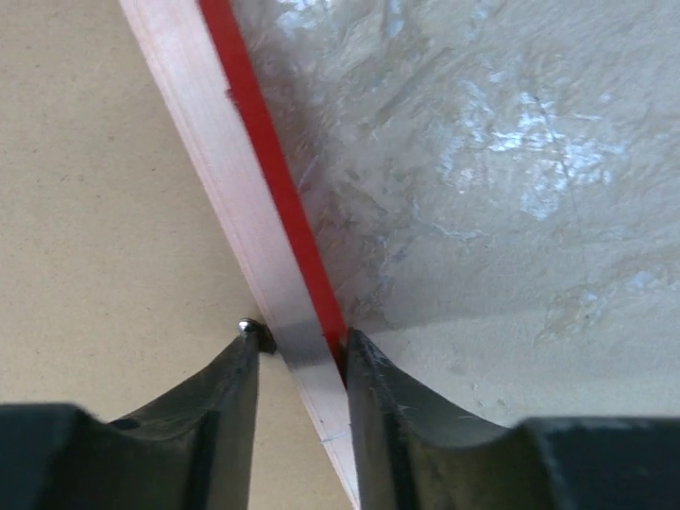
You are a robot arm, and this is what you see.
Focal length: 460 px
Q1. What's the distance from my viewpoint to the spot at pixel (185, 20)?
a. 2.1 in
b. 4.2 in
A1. b.

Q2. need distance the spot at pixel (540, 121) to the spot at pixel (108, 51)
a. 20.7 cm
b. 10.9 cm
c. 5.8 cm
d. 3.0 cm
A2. b.

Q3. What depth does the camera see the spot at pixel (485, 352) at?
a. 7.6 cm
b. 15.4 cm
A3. b.

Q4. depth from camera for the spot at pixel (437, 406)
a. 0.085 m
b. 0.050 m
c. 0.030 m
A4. a.

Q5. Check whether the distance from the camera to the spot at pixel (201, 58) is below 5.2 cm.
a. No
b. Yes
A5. a.

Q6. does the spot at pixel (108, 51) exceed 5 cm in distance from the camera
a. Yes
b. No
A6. a.

